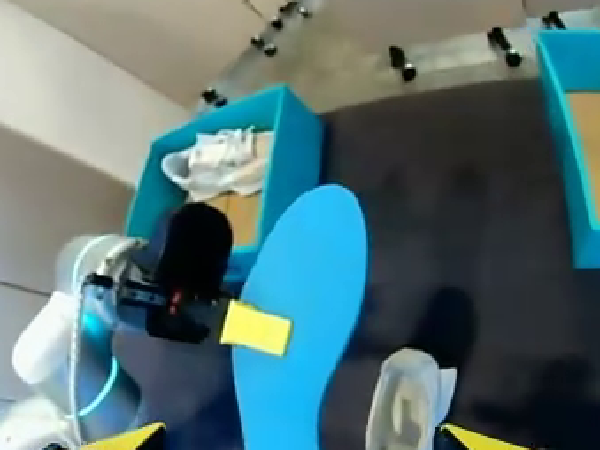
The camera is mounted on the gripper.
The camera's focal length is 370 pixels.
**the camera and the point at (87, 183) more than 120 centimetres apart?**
yep

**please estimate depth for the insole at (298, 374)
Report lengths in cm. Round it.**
20 centimetres.

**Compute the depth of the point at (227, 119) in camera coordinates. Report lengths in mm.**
That's 690 millimetres.

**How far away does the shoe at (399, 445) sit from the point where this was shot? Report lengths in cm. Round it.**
Its depth is about 40 centimetres.

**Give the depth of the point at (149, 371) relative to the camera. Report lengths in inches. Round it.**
Close to 29 inches.

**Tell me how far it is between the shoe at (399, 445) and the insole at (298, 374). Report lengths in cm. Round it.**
Roughly 30 centimetres in a straight line.

